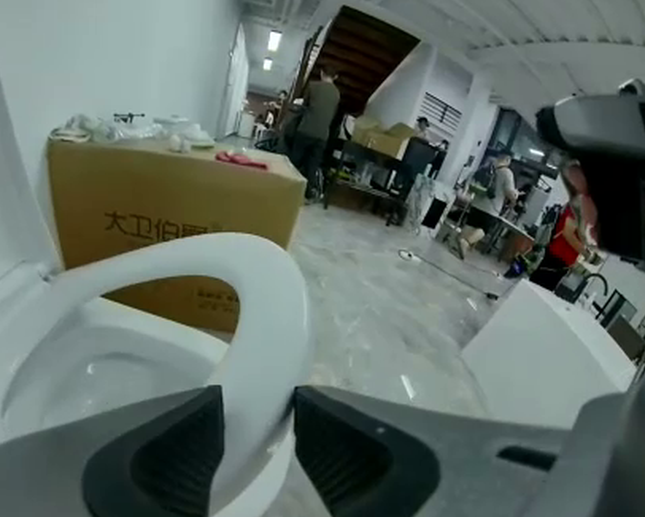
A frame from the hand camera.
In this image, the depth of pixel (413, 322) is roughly 1523 mm.
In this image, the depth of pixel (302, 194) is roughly 681 mm.
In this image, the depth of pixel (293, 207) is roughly 689 mm.
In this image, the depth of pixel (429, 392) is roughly 1060 mm.
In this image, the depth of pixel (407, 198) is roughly 3670 mm.
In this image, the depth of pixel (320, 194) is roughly 3052 mm.
